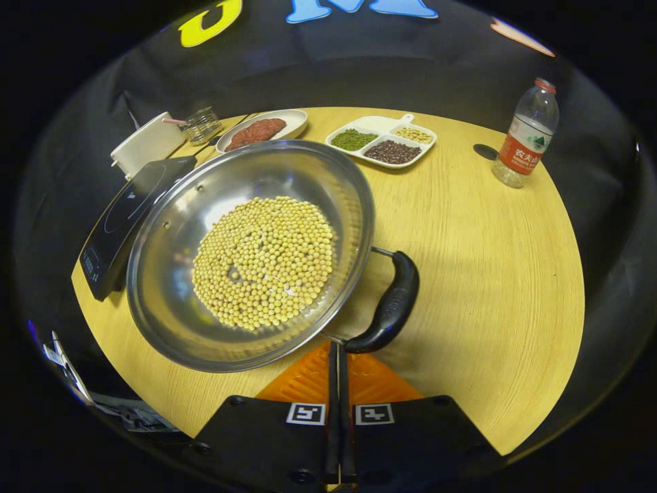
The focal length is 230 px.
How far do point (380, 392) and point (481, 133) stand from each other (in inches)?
20.64

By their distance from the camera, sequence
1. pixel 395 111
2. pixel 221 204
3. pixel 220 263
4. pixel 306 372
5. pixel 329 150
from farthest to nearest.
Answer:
pixel 395 111
pixel 221 204
pixel 220 263
pixel 329 150
pixel 306 372

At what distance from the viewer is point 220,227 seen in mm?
252

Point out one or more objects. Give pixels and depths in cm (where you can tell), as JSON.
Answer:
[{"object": "black side handle", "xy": [391, 307]}, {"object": "water bottle", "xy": [526, 133]}, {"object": "pot", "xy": [173, 287], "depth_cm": 20.6}]

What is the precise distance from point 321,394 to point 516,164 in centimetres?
36.0

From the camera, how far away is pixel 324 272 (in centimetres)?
20.0

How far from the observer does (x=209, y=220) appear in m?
0.26

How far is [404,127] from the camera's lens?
329 mm

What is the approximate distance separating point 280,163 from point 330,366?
0.787 ft

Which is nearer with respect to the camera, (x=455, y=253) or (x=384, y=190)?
(x=455, y=253)

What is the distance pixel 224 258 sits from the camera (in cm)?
22.8

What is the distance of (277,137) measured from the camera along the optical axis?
0.39 meters

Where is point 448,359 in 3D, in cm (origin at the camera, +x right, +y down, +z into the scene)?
(10.3, 11.1, 14.6)

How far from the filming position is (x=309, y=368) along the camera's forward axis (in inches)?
4.08

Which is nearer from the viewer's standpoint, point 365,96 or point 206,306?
point 206,306

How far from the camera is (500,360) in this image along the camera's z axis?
0.425 feet

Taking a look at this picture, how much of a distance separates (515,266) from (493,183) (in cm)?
15.2

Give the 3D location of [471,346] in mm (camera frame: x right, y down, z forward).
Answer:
(128, 101, 147)
